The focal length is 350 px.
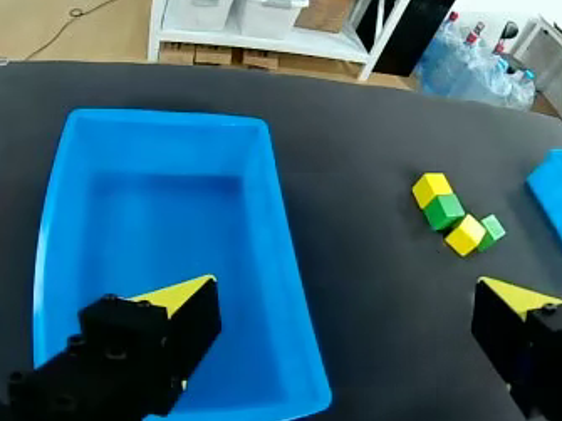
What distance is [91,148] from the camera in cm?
27.4

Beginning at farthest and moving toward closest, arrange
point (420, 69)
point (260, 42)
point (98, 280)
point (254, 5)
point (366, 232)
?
point (420, 69) → point (260, 42) → point (254, 5) → point (366, 232) → point (98, 280)

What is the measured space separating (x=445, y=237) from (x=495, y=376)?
0.172 meters

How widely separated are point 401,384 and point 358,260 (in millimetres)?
125

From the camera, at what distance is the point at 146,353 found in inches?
3.01

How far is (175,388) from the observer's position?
86 mm

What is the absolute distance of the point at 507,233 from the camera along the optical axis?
1.317 feet

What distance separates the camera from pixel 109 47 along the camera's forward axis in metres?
1.398

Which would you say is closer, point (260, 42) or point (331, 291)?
point (331, 291)

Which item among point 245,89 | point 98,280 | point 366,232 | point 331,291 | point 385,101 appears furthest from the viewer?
point 385,101

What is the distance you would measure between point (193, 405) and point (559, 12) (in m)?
3.210

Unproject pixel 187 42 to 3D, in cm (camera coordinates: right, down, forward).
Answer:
(-45.4, -73.3, 143.8)

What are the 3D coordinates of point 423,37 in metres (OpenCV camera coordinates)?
(0.786, -0.966, 1.697)

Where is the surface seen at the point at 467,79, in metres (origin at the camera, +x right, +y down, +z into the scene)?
(0.995, -0.692, 1.617)

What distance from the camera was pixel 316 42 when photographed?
63.23 inches

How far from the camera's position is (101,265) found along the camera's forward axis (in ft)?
0.855

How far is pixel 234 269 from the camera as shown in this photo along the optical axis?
29.4cm

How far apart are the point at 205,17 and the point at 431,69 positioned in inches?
52.03

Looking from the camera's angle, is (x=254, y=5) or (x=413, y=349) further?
(x=254, y=5)

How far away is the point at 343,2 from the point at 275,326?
1703 mm

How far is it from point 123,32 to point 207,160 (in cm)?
158.4

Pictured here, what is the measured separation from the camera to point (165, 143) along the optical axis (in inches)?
11.30

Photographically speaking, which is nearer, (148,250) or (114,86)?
(148,250)
